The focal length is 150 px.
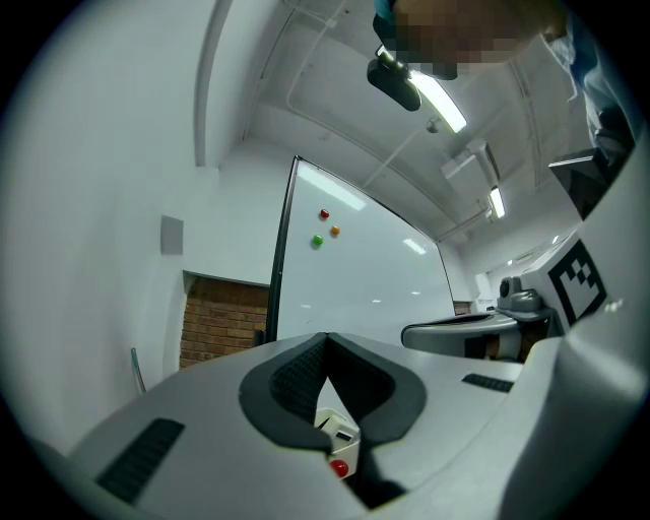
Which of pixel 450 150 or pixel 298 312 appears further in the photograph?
pixel 450 150

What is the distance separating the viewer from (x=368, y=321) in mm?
393

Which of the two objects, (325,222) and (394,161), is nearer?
(325,222)

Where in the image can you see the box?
(336, 429)

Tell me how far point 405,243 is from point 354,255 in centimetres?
40.2

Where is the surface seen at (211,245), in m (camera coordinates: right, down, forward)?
(-0.755, -0.093, 0.880)

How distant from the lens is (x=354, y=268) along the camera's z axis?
1.435 ft

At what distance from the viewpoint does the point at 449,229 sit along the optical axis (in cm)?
308.2

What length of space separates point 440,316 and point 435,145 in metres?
2.309

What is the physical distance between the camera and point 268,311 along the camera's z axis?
27.2 cm

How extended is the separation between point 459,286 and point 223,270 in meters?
4.403

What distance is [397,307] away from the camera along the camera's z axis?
48.9 cm

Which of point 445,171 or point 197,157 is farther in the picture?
point 445,171

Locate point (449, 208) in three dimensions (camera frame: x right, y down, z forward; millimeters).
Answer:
(2648, -1084, 2670)

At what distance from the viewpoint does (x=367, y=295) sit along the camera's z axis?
16.79 inches

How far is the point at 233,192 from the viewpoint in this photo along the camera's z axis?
108.0 cm

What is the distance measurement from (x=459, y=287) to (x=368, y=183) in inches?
127.98

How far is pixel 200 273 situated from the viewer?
79.7cm
